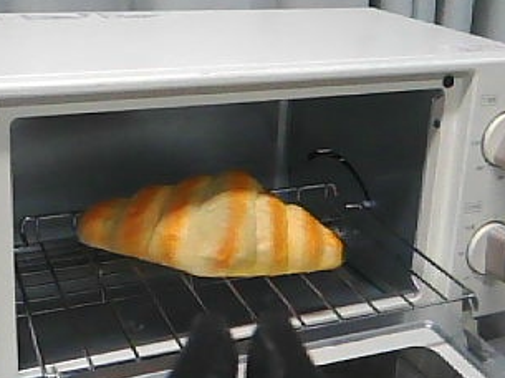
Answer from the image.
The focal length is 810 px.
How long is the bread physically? 146 mm
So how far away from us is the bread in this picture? 449 mm
